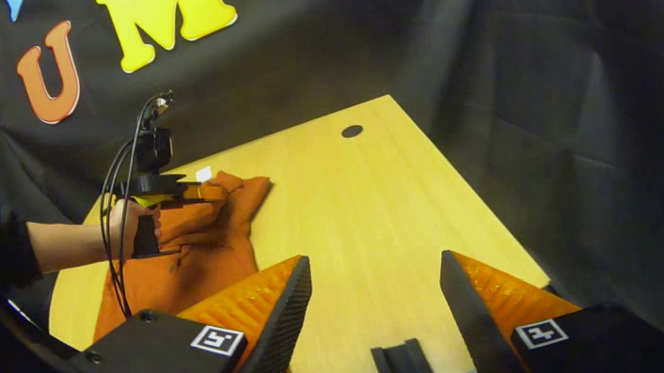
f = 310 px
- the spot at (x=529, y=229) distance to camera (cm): 84.8
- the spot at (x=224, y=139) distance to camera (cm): 82.6
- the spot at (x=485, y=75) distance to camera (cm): 75.5
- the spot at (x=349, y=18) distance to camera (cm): 63.2
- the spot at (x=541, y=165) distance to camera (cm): 70.5
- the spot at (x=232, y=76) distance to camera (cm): 68.9
